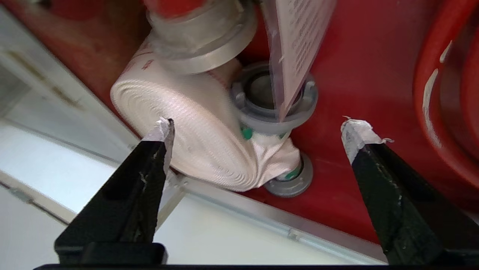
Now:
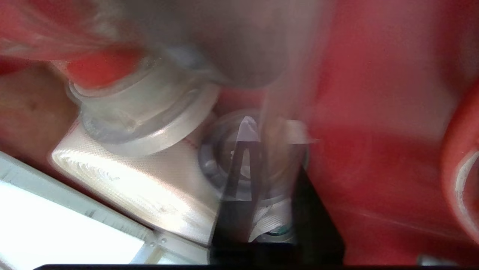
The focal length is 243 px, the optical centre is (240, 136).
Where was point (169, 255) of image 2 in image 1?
[190, 195]
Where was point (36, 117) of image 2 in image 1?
[99, 59]
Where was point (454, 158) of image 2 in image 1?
[423, 81]
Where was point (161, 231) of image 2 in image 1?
[185, 175]
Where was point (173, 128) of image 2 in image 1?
[228, 45]
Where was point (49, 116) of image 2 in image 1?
[107, 59]
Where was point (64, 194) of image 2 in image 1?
[115, 125]
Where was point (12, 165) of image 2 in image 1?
[83, 93]
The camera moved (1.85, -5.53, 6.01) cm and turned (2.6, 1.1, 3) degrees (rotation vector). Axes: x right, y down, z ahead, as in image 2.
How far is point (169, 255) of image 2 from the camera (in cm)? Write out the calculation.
Match in image 1: (190, 195)
Lens distortion: small
With the camera's turn undone = (190, 195) rotated by (-2.6, -1.1, -3) degrees = (188, 210)
Parallax in y = 210 - 255 = -45 px
Pixels from centre = 210 - 136 = 74 px
Depth = (focal length * move down - pixels from centre * move ahead) / parallax = (243 * (-5.53) - 74 * 6.01) / (-45) = (-1343.79 - 444.74) / (-45) = -1788.53 / (-45) = 39.7 cm
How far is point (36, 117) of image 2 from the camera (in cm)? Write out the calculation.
Match in image 1: (99, 59)
Lens distortion: small
With the camera's turn undone = (99, 59) rotated by (-2.6, -1.1, -3) degrees = (91, 78)
Parallax in x = 91 - 36 = 55 px
Pixels from centre = 91 - 240 = -149 px
Depth = (focal length * move right - pixels from centre * move ahead) / parallax = (243 * 1.85 - (-149) * 6.01) / 55 = (449.55 - (-895.49)) / 55 = 1345.04 / 55 = 24.5 cm
